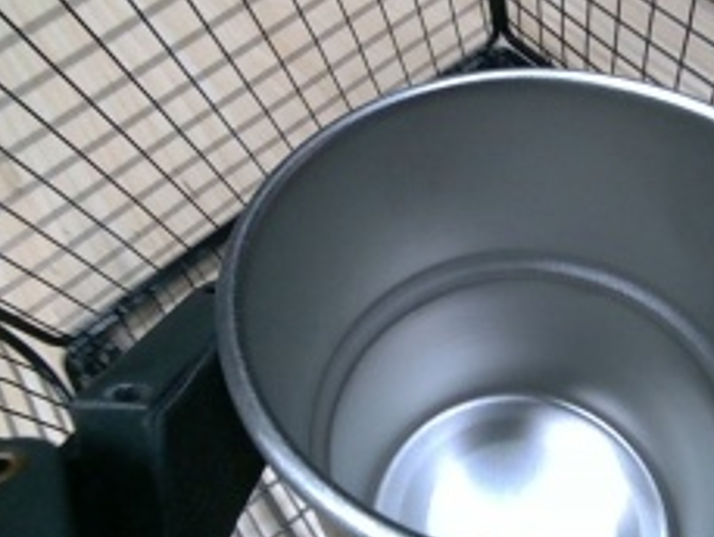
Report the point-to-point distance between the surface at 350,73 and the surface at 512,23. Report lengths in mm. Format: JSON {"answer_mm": 70}
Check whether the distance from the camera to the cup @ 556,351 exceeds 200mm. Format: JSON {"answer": false}
